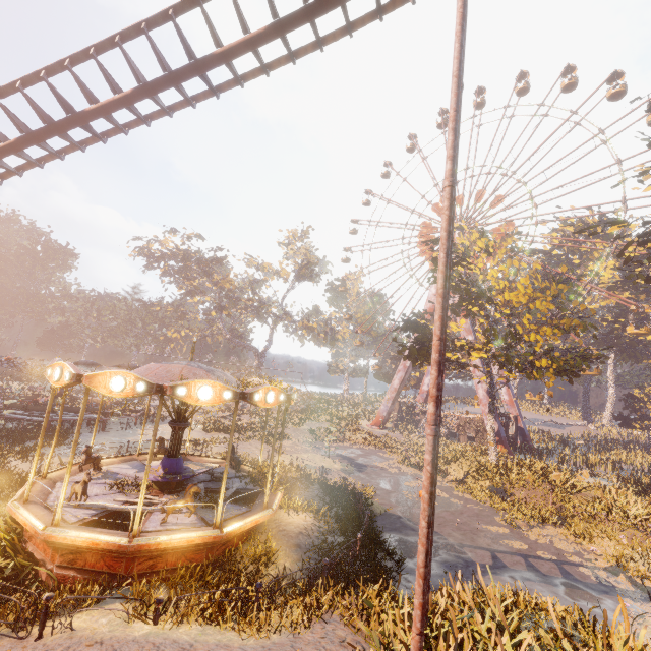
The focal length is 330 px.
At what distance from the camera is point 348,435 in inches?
1339

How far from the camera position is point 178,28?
29.7 ft

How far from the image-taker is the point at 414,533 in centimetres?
1396

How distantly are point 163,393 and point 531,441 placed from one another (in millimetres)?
42815

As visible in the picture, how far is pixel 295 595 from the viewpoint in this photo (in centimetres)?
772

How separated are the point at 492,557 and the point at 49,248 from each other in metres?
89.3

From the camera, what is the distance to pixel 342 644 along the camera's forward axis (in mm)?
6285

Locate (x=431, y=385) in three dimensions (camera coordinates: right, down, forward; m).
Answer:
(1.61, 0.90, 4.92)

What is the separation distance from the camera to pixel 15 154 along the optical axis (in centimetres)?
1123

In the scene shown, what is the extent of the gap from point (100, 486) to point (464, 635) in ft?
35.8

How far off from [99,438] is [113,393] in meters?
17.2

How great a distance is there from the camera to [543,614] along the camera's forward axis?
24.1 feet

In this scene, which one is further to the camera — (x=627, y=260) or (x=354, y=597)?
(x=627, y=260)

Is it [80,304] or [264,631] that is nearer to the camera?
[264,631]

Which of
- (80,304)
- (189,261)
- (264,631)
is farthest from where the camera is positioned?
(80,304)

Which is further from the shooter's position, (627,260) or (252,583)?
(627,260)

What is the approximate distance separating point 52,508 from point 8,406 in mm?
20729

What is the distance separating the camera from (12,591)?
7.50 meters

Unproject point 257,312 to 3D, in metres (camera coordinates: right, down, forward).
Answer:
(-11.75, -2.21, 56.56)

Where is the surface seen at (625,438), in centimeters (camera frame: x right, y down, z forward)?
(4518, 1711, 4909)

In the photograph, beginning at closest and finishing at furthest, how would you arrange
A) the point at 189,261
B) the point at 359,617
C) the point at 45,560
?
the point at 359,617 < the point at 45,560 < the point at 189,261

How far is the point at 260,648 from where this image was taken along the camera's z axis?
19.3 feet

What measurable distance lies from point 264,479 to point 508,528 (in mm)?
12438
